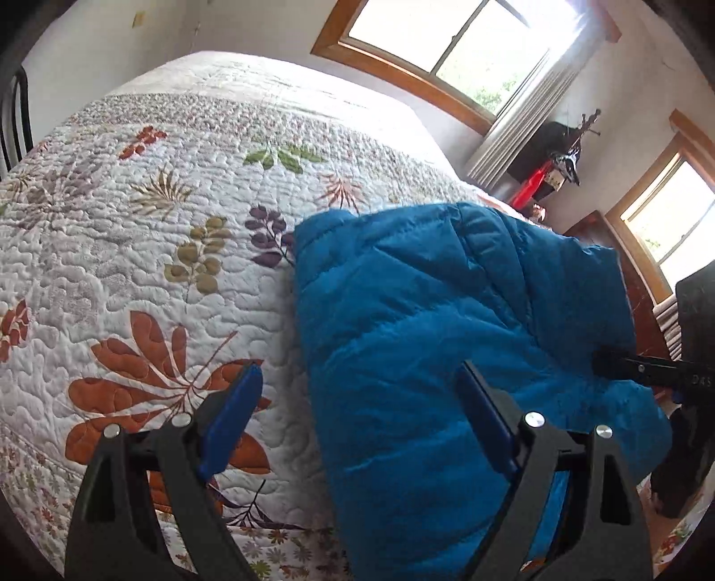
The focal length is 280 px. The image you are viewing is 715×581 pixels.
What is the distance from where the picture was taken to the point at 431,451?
0.11 metres

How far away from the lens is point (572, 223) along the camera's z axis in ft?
6.57

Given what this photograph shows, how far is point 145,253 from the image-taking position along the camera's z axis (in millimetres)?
198

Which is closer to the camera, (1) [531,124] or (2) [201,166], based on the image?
(2) [201,166]

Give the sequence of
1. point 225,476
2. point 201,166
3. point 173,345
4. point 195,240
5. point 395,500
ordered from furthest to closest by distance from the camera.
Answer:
1. point 201,166
2. point 195,240
3. point 173,345
4. point 225,476
5. point 395,500

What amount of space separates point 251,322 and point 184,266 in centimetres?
8.5

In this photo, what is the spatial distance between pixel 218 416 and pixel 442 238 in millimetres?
161

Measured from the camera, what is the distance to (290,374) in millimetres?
205

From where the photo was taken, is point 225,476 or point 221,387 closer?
point 225,476

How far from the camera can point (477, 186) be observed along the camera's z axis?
2022mm

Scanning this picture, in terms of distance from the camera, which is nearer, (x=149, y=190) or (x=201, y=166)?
(x=149, y=190)

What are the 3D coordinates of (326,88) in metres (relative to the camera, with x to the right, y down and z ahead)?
(-0.105, -0.670, 0.711)

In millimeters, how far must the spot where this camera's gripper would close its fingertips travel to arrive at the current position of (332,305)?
52

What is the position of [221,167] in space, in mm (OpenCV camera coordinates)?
(-181, -167, 303)

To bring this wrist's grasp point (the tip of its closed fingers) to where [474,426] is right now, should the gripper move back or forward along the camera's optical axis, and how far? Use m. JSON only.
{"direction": "back", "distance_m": 0.041}

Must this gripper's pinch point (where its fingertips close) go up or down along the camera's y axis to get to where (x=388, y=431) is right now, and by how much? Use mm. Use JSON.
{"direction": "down", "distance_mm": 33}

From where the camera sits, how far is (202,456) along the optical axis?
59 mm

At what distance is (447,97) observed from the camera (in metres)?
1.56

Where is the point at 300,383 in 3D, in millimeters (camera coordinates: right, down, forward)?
(-45, 70, 204)

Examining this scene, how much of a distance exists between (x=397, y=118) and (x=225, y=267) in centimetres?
84.3

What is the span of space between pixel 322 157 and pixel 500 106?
220.0 cm

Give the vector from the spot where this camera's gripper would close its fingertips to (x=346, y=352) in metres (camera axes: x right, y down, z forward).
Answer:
(-0.006, -0.002, 0.020)

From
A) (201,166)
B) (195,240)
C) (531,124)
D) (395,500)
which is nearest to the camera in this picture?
(395,500)

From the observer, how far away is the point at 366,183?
0.41 m

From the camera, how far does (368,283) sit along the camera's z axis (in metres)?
0.17

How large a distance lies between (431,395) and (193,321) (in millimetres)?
183

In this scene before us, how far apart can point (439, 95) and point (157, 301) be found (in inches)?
83.52
